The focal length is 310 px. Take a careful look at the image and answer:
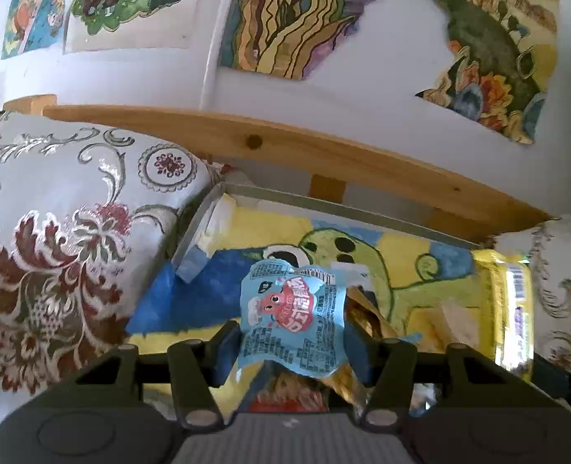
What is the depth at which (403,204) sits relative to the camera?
0.405m

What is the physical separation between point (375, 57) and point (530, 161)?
0.331 m

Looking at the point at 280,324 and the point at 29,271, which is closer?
the point at 280,324

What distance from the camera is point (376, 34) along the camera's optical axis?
360mm

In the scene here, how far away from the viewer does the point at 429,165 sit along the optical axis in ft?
1.253

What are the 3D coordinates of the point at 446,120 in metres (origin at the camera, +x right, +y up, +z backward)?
(0.246, 0.176, -0.406)

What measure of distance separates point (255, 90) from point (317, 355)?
1.287 feet

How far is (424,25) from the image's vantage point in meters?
0.341

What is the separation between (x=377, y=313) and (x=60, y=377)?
27.6 centimetres

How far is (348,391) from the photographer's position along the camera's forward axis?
0.631 feet

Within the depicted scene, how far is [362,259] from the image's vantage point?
0.341 m

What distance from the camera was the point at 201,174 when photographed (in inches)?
13.77

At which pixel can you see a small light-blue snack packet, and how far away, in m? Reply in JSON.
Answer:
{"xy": [291, 323], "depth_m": 0.136}

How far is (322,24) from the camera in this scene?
0.361 m

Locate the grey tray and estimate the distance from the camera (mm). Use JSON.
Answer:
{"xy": [330, 206], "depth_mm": 362}

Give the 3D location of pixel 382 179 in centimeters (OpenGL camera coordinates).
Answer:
(12.9, 7.2, -39.2)

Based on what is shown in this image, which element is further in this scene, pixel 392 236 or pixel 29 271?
pixel 392 236

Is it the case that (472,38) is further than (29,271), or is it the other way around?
(472,38)

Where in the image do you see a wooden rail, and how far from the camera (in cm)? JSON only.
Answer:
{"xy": [289, 149], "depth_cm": 38.7}

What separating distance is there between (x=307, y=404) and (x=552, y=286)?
1.085 ft

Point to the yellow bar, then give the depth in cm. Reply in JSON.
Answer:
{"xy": [511, 310], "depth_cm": 14.9}
